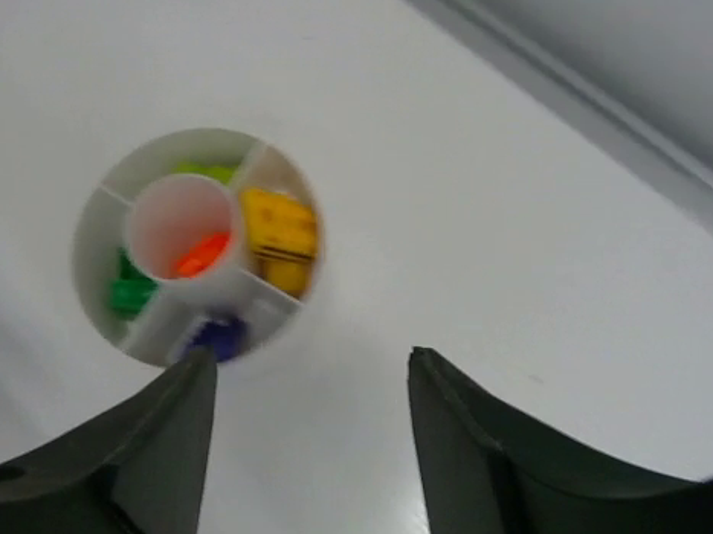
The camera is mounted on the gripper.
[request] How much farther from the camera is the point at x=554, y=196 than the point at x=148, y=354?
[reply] Depth difference is 10.4cm.
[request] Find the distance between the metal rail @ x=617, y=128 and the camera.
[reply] 45.4cm or so.
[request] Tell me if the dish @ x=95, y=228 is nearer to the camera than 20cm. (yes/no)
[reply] No
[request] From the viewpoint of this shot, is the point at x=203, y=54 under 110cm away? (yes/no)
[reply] Yes
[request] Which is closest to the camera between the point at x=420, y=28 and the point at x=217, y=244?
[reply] The nearer one is the point at x=217, y=244.
